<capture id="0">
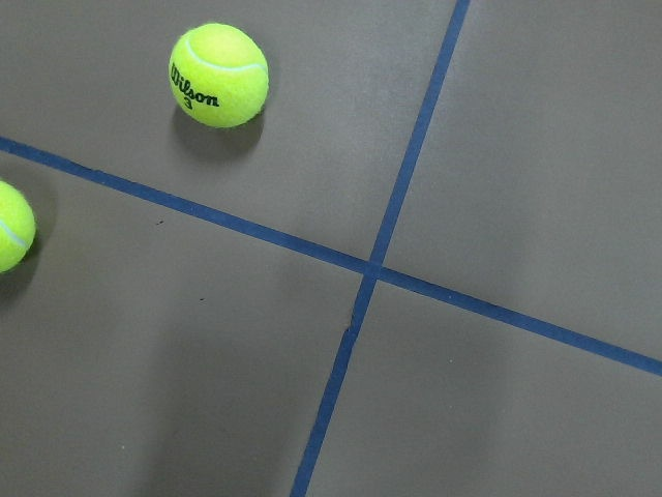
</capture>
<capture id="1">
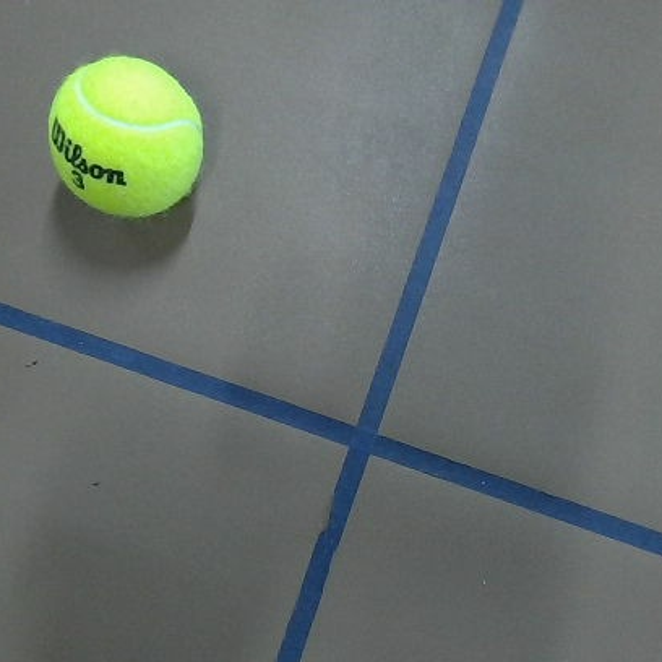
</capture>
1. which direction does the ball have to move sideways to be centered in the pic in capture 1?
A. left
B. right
B
